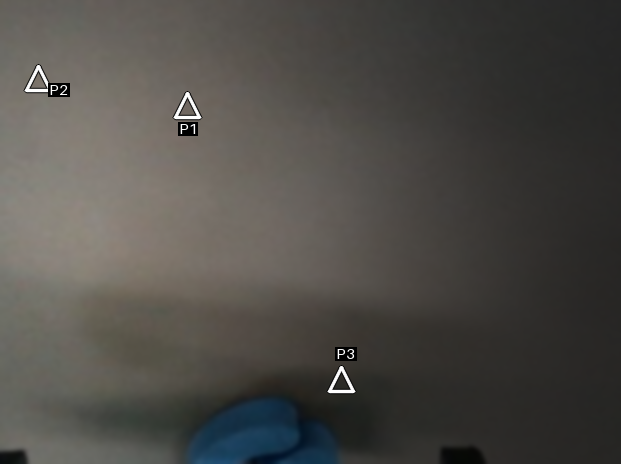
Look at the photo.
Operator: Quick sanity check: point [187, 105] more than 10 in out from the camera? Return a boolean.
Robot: False
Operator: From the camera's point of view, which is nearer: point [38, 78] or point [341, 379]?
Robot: The nearer one is point [38, 78].
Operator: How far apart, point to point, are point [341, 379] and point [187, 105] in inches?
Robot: roughly 2.7 in
